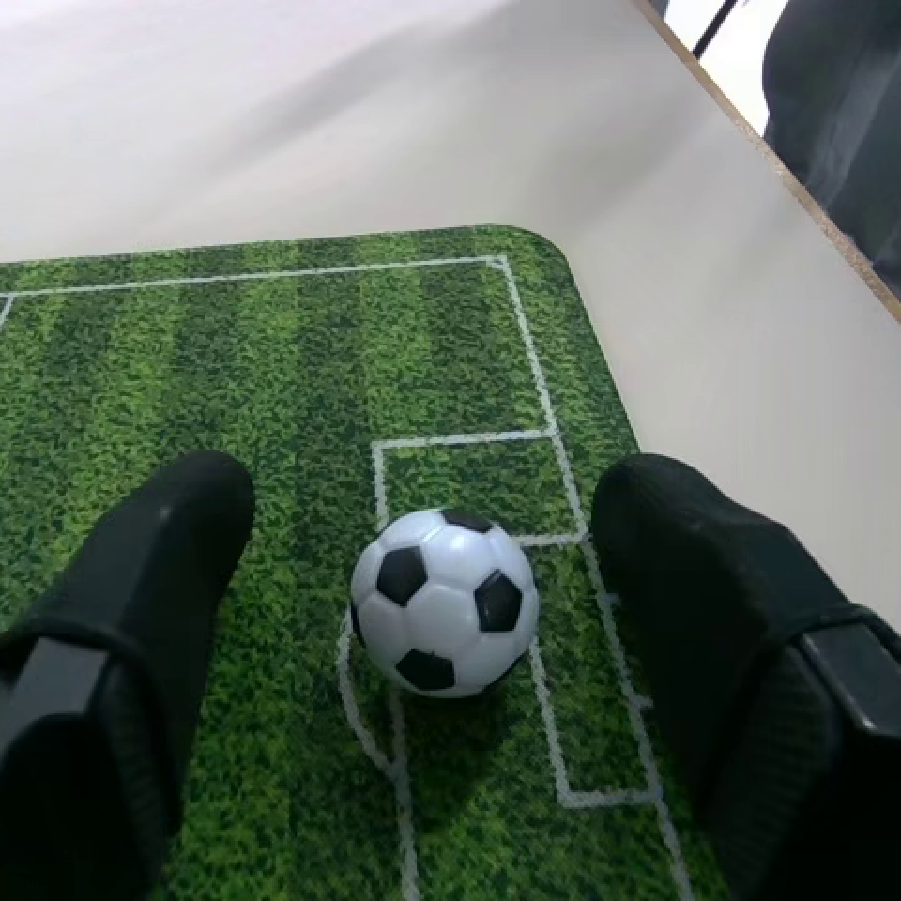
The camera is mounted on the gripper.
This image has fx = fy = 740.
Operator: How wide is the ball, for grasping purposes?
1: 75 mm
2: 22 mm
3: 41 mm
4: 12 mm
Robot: 2
